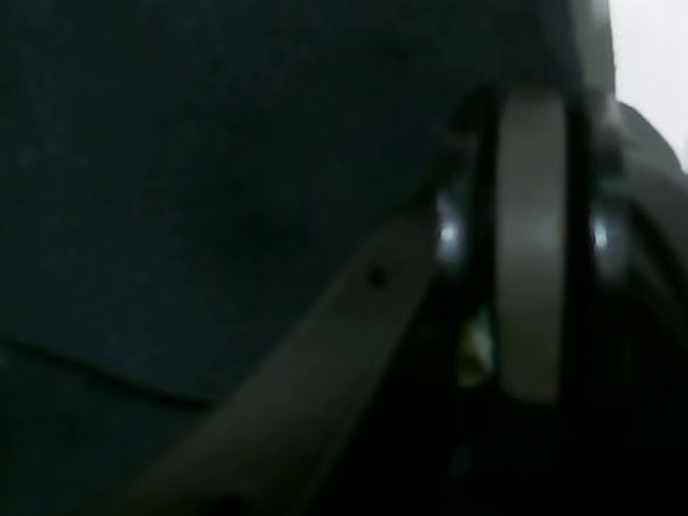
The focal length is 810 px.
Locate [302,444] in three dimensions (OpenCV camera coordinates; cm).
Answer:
(-0.3, 1.5, 6.8)

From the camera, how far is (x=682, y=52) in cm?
12.5

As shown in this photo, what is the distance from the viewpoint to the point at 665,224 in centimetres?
8.6

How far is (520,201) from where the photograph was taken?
92 mm

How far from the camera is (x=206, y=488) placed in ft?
0.212

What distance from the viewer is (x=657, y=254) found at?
85mm

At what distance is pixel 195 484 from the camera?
0.065 metres

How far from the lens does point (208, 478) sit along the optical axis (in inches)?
2.59

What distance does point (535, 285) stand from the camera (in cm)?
9.1

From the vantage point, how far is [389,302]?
8.4cm
